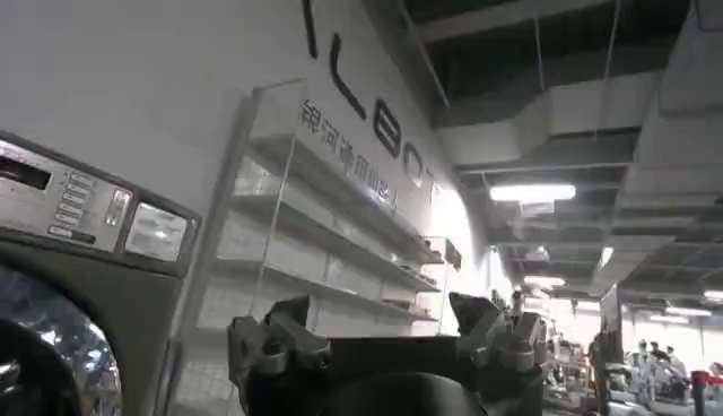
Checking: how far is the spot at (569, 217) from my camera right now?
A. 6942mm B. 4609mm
A. 6942mm

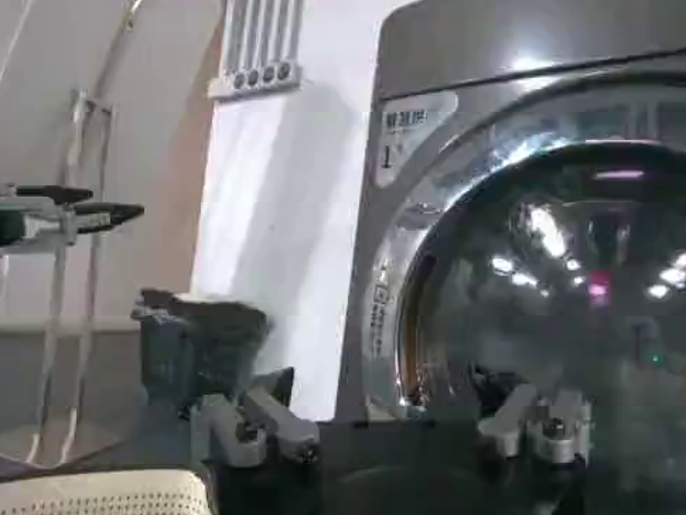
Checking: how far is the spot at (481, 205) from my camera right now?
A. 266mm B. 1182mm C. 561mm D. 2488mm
C. 561mm

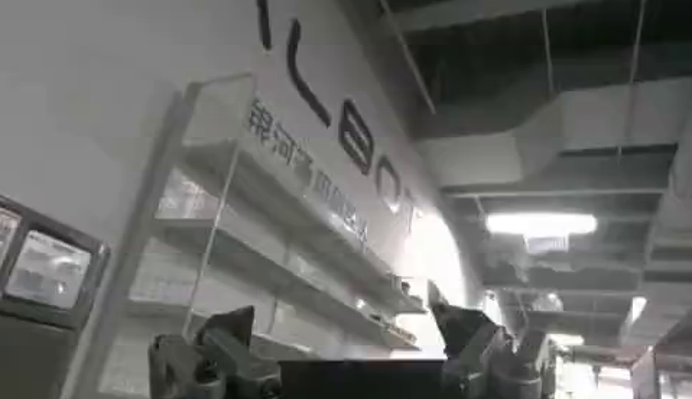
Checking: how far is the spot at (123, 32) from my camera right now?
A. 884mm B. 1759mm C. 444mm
B. 1759mm

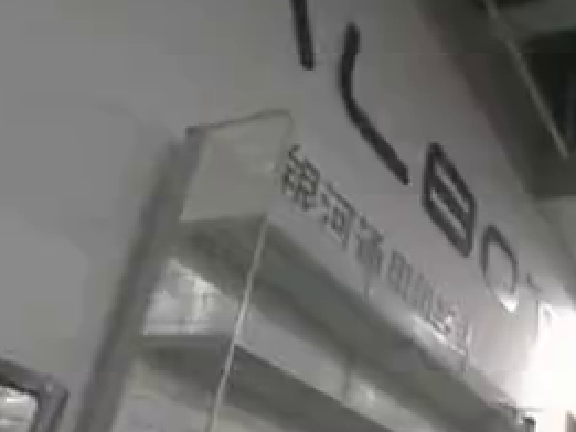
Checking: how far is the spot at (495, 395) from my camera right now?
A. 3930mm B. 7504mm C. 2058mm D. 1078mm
A. 3930mm

